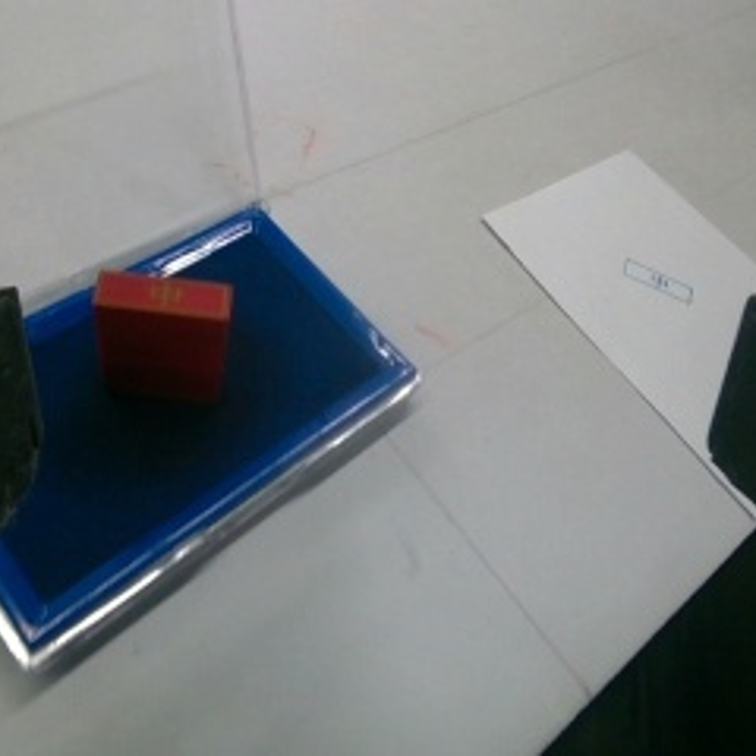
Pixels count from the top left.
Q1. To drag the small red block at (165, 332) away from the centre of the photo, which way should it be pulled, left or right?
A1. left

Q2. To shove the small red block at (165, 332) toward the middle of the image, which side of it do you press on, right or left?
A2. left

